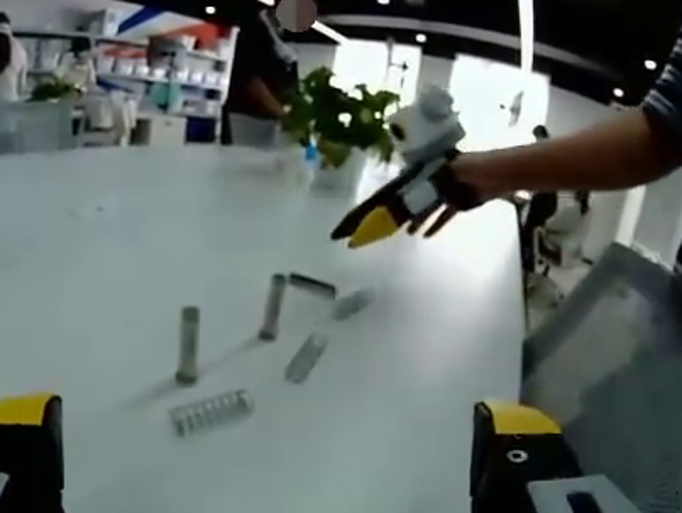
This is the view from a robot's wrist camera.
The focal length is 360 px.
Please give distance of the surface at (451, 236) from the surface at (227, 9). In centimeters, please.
548.4 centimeters

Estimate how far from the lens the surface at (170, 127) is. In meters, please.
2.802 meters

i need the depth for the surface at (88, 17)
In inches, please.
118.3 inches

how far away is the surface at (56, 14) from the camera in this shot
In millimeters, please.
2643 millimeters

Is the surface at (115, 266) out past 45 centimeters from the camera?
No

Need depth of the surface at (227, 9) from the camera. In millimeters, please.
4340 millimeters

